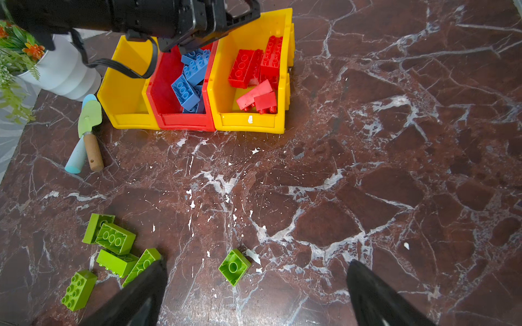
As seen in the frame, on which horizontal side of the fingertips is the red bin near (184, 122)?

left

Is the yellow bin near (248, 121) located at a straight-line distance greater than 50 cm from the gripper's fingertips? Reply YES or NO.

NO

